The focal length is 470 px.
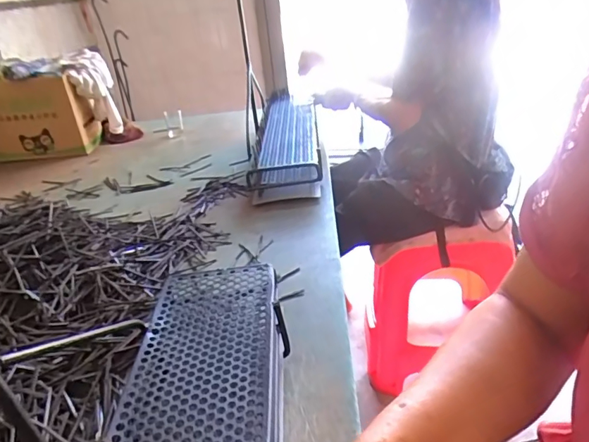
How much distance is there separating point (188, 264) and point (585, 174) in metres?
0.66

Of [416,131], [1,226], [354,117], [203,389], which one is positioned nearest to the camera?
[203,389]

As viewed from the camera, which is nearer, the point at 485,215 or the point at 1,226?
the point at 1,226

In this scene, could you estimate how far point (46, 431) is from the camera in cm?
48.8

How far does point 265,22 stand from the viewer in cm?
233.9

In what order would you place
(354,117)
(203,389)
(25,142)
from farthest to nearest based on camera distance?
(354,117), (25,142), (203,389)

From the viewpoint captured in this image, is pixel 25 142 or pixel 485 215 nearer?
pixel 485 215

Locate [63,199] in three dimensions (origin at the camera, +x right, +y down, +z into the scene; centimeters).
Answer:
(-57.3, -5.3, 117.0)

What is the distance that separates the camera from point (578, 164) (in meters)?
0.28

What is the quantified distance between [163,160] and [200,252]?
603mm

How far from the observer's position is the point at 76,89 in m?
1.48

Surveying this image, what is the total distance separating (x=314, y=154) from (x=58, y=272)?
0.57 metres

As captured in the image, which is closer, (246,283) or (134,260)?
(246,283)

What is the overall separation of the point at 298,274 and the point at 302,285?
1.29 inches

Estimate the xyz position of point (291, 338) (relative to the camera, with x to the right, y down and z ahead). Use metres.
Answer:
(-0.004, 0.157, 0.631)

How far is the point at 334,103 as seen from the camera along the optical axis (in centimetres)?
126.5

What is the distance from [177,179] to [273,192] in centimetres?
34.2

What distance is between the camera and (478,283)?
1606mm

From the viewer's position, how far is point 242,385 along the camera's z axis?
0.45 m

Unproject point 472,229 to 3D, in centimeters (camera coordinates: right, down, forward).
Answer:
(41.0, 1.9, 109.0)

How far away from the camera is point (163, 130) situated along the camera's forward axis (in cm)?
166.3

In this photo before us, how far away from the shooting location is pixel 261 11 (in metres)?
2.19

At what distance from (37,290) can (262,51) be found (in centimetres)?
199.6
